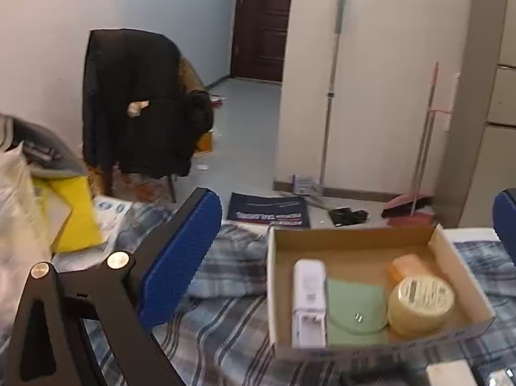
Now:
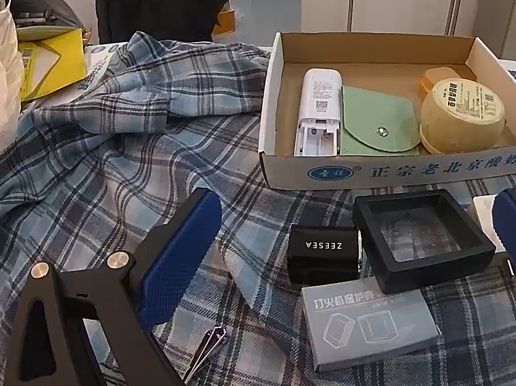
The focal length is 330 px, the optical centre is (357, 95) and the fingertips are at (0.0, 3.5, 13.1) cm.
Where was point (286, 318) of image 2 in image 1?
out of view
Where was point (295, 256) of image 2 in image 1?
out of view
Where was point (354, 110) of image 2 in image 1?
[336, 300]
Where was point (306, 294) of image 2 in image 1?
out of view
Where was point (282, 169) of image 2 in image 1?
[286, 350]
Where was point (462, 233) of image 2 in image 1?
out of view
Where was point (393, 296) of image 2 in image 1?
out of view
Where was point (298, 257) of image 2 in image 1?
out of view
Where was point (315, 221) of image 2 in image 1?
[312, 384]
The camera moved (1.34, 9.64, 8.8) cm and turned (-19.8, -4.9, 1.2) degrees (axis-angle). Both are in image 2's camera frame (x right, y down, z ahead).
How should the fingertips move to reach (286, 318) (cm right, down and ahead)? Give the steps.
Same point in image 1: out of view, so can't triangulate
Depth by eye ≈ 14.4 cm
Right of the camera ≈ -3.8 cm
Down from the camera ≈ 12.0 cm
From the fingertips = (right, down, depth) - fingertips = (-3.8, 12.0, 14.4) - (0.0, 3.5, 13.1) = (-3.8, 8.5, 1.3) cm
Would the fingertips close on that exact spot? no
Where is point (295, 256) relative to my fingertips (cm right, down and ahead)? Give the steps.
Same point in image 1: out of view, so can't triangulate
Depth by eye ≈ 16.0 cm
Right of the camera ≈ -3.3 cm
Down from the camera ≈ 8.7 cm
From the fingertips = (right, down, depth) - fingertips = (-3.3, 8.7, 16.0) - (0.0, 3.5, 13.1) = (-3.3, 5.2, 2.9) cm
Would the fingertips close on that exact spot? no
